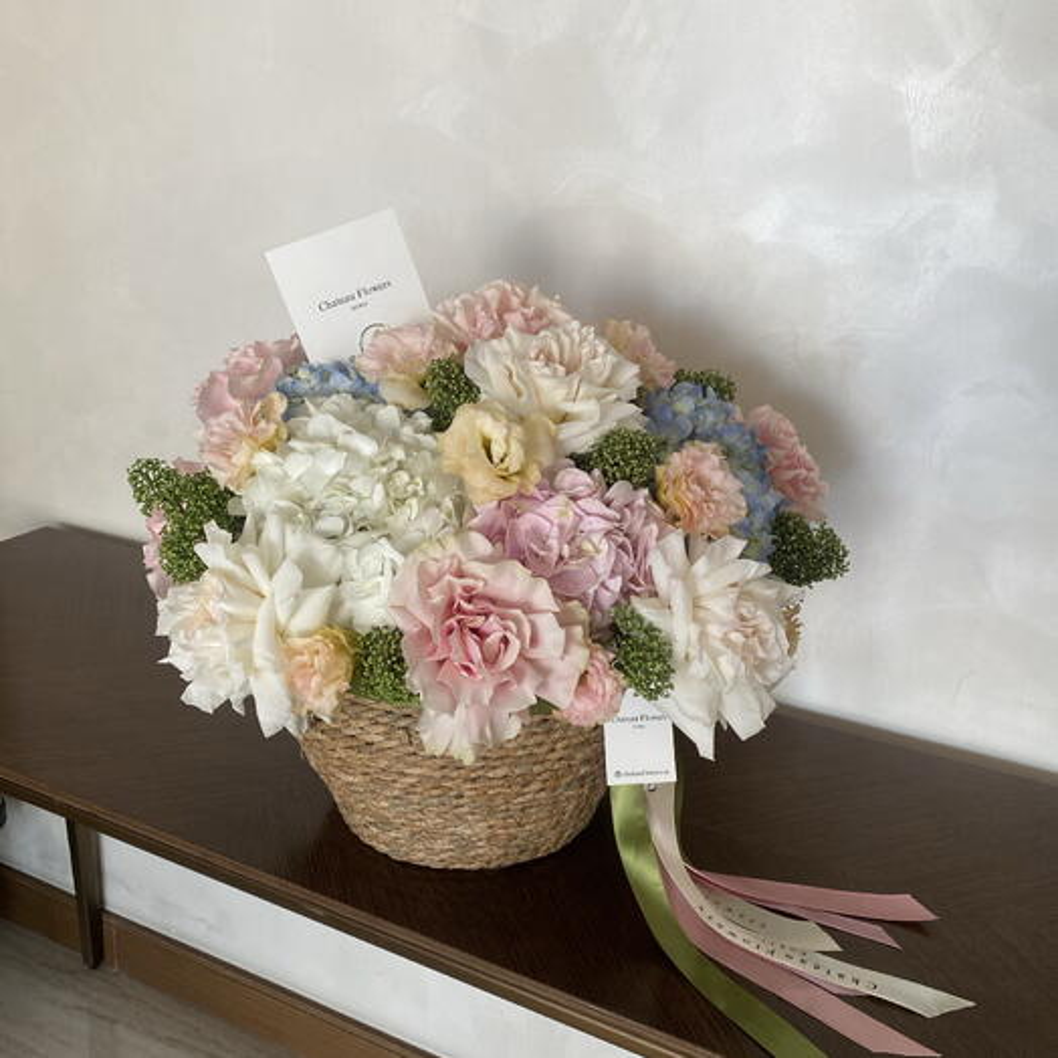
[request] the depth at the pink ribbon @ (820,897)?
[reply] 1.139 m
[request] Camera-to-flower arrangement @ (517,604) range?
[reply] 0.989 m
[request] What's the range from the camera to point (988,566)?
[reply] 1.270 m
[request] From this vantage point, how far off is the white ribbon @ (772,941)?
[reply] 1.094 m
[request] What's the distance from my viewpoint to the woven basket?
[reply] 1.090 m
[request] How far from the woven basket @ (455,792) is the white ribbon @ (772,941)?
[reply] 0.204 m
